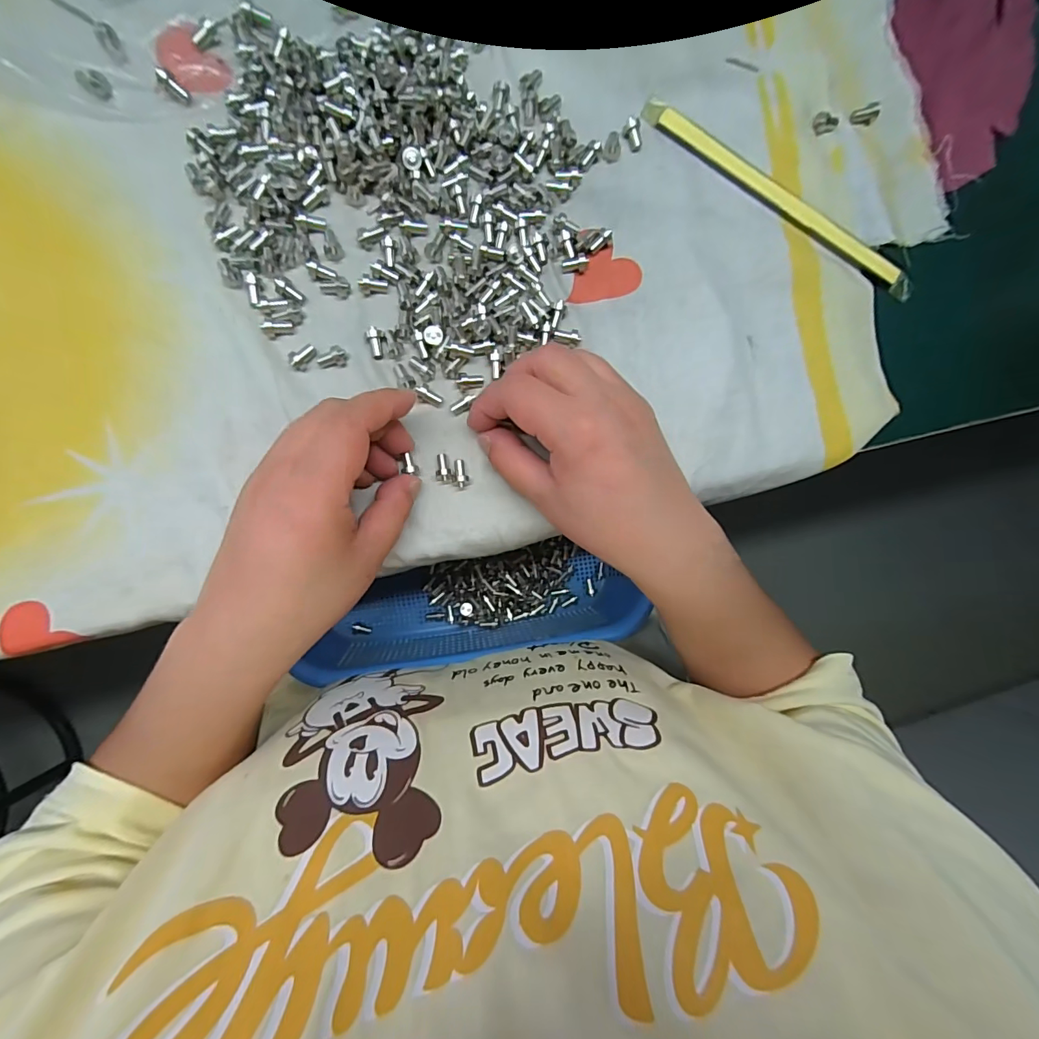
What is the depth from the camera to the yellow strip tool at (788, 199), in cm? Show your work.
Opposite edges: (646, 105), (908, 291)
Actual size parallel to the image plane: about 19.5 cm
Apparent size = sqrt((908 - 646)^2 + (291 - 105)^2) = 321 px
Focal length: about 470 px
Distance from the camera = focal length * actual size / apparent size = 470 * 19.5 / 321 = 28.6 cm
